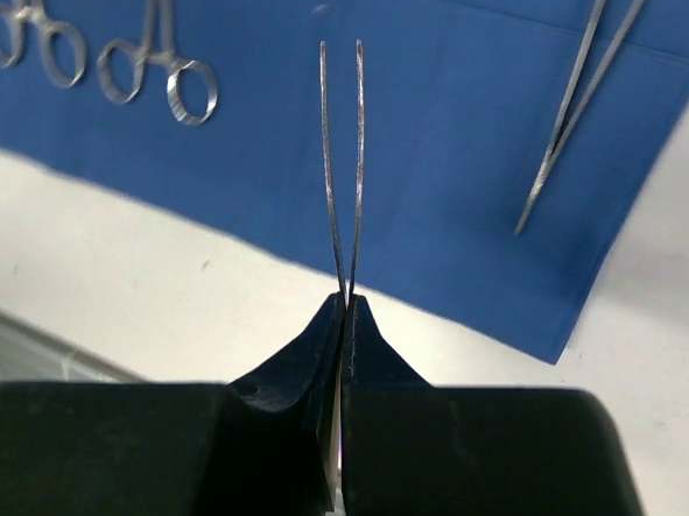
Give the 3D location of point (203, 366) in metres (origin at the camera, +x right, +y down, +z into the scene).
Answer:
(-0.090, 0.069, 0.297)

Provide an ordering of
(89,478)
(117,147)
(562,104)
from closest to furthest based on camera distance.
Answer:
(89,478) → (562,104) → (117,147)

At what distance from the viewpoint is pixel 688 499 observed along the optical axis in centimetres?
21.6

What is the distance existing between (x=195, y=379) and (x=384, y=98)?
0.218 metres

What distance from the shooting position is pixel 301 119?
0.206 metres

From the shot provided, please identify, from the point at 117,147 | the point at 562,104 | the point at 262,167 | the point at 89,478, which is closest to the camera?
the point at 89,478

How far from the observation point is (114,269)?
0.949 feet

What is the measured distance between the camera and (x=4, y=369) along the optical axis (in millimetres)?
378

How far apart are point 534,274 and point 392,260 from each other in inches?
2.52

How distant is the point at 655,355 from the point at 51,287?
35.8 centimetres

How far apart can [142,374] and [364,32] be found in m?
0.266

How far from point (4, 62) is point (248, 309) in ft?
0.616

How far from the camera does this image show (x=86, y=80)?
9.38 inches

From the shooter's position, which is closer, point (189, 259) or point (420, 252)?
point (420, 252)

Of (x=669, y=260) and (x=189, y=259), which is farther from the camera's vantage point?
(x=189, y=259)

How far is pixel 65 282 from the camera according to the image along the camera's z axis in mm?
311

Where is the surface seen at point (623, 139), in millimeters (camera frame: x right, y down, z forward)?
(104, -44, 165)

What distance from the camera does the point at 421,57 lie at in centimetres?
17.8

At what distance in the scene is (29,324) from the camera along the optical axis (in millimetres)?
345

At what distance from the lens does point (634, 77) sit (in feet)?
0.511

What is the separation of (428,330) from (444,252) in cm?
4.4

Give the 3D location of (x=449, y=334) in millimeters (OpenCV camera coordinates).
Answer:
(52, 38, 224)

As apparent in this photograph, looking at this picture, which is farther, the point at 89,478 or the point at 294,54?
the point at 294,54
